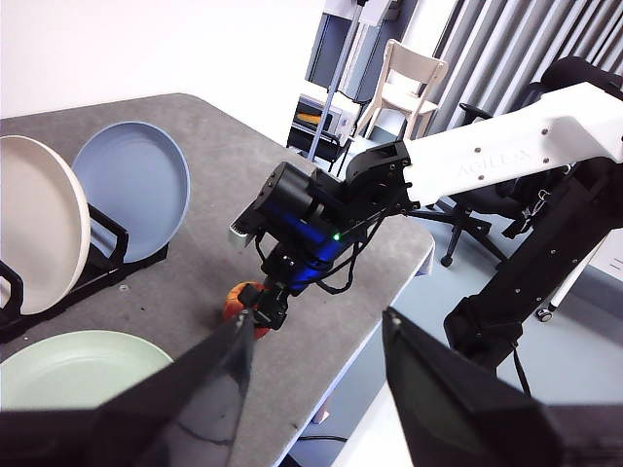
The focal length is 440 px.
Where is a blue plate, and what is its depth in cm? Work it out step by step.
Position in the image: (130, 167)
Edges: (105, 128), (171, 236)
Span in the image = √((171 - 105)² + (236 - 128)²) = 127 px
Actual span ≈ 18.5 cm
Distance = focal length × actual span / span in the image = 440 × 18.5 / 127 = 64.1 cm
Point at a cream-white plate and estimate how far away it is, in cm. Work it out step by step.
Position in the image: (44, 214)
Edges: (45, 146), (45, 309)
Span in the image = 309 - 146 = 163 px
Actual span ≈ 17.8 cm
Distance = focal length × actual span / span in the image = 440 × 17.8 / 163 = 48.0 cm
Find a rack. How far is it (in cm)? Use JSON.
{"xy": [102, 271], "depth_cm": 58.5}
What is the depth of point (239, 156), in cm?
100.0
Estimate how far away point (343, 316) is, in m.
0.689
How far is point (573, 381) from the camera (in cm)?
202.2
